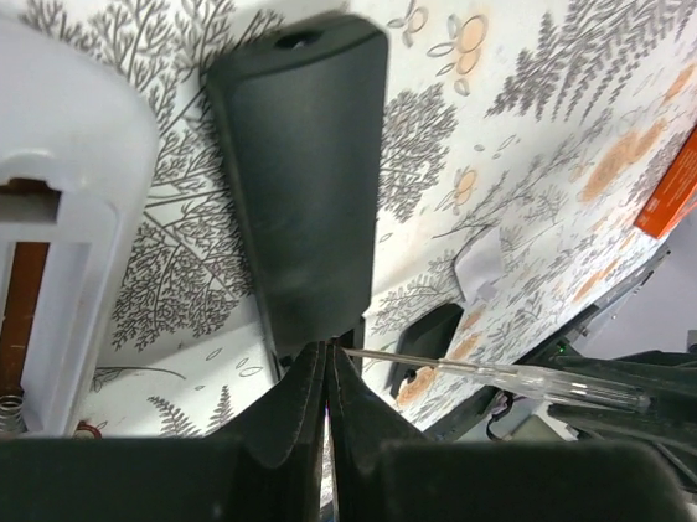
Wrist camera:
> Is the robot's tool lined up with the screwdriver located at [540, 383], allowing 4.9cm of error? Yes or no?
no
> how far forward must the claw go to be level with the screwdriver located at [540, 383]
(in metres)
0.011m
